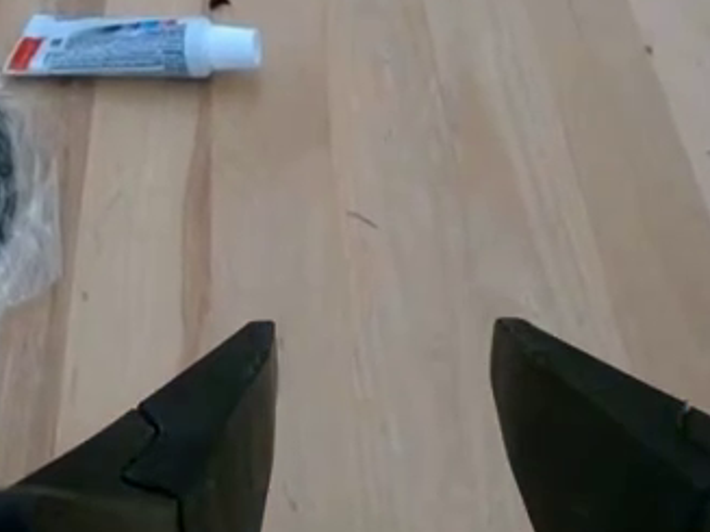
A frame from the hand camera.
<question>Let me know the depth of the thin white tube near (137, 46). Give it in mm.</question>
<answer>Looks like 267 mm.</answer>
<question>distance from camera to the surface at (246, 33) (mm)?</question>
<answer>It's about 271 mm away.</answer>
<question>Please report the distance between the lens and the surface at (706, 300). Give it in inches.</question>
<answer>That's 10.0 in.</answer>
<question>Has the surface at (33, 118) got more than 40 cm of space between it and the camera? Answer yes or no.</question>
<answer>no</answer>
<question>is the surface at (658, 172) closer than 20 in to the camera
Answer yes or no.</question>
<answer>yes</answer>
